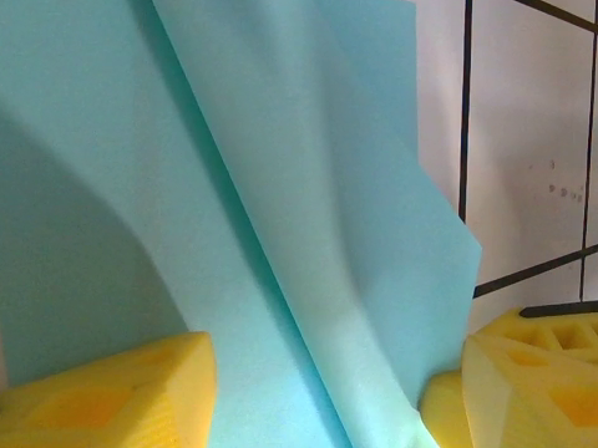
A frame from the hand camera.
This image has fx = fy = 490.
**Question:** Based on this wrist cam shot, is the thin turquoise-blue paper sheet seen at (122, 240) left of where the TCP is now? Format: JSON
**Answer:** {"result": true}

